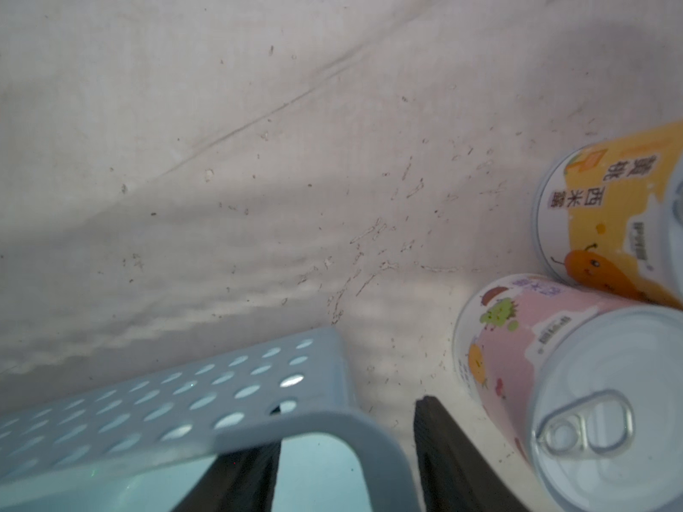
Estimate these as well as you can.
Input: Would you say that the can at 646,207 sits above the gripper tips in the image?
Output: yes
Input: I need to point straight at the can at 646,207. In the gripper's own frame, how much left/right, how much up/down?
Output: right 10.1 centimetres / up 5.7 centimetres
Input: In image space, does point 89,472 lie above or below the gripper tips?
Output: below
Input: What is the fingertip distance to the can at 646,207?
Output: roughly 12.0 centimetres
